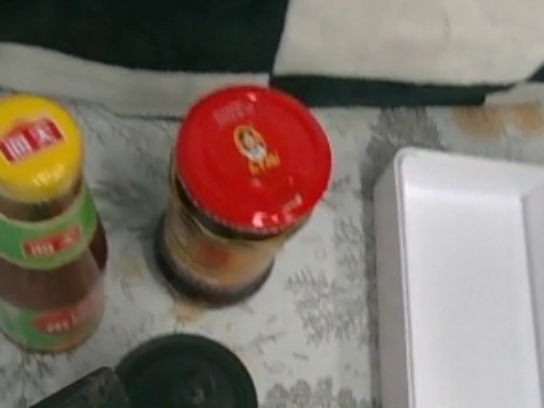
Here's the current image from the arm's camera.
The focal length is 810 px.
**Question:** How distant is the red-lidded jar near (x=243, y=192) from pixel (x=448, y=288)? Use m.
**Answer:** 0.202 meters

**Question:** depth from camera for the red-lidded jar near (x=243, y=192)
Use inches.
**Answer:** 13.2 inches

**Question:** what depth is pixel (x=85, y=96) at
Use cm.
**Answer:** 46.1 centimeters

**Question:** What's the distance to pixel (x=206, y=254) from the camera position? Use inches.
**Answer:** 15.0 inches

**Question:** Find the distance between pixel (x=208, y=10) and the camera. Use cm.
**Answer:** 39.6 centimeters

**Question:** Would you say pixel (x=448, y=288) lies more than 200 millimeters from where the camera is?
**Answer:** Yes

